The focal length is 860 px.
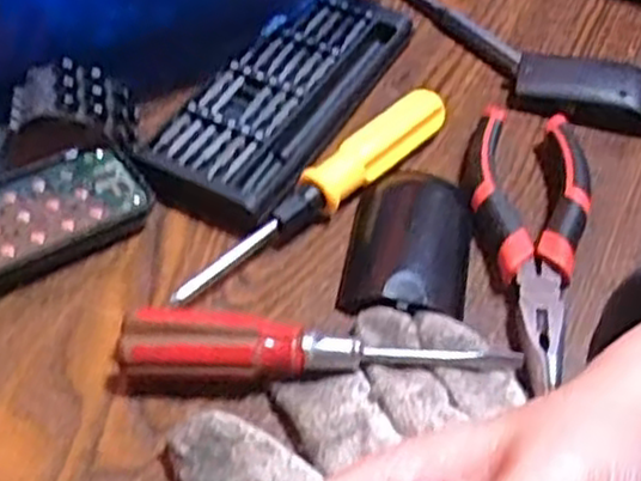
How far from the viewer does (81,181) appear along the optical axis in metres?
0.356

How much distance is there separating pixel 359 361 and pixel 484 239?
0.087 meters

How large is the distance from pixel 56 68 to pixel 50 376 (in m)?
0.131

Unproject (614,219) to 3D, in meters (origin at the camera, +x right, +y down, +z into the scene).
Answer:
(0.130, -0.009, 0.376)

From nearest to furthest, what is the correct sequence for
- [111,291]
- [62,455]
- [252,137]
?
[62,455], [111,291], [252,137]

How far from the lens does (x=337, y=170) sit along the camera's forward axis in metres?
0.362

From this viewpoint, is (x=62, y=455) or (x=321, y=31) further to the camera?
(x=321, y=31)

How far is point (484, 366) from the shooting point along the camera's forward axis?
0.309 m

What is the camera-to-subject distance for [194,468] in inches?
11.13

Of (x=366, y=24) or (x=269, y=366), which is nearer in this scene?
(x=269, y=366)

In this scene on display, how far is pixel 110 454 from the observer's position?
0.294 meters

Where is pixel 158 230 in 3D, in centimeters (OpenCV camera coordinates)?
(-6.6, -0.4, 35.9)

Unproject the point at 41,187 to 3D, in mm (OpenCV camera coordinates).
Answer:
(-111, -21, 351)

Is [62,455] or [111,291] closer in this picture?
[62,455]

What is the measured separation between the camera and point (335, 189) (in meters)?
0.360

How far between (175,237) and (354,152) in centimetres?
8.3

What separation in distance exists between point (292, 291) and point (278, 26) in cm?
14.2

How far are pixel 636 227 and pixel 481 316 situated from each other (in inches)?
3.60

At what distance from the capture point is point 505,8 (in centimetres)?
47.4

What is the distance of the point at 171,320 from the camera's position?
1.004 ft

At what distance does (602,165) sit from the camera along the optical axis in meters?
0.396

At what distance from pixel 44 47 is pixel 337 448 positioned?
0.760ft

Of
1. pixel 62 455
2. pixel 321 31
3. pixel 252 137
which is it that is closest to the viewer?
pixel 62 455
